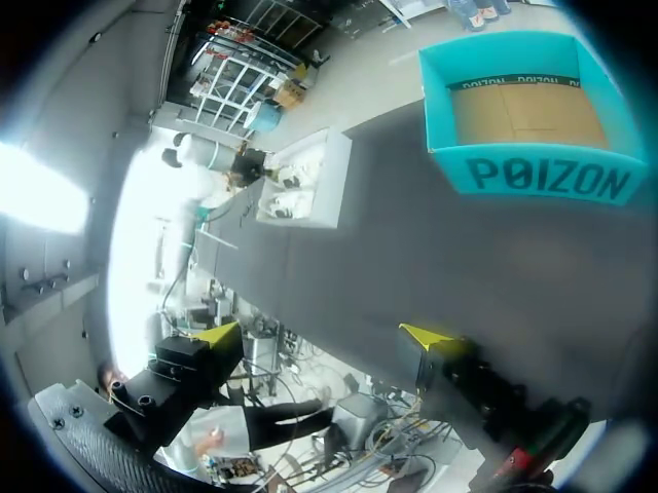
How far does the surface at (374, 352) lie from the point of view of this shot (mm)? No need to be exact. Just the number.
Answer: 449
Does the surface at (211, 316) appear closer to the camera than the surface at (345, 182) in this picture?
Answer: No.
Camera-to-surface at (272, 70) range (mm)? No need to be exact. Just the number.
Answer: 2392
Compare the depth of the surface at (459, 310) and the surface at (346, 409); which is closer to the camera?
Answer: surface at (459, 310)
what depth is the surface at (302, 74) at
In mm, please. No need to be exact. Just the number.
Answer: 2511
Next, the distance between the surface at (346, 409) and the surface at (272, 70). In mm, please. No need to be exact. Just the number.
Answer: 3942
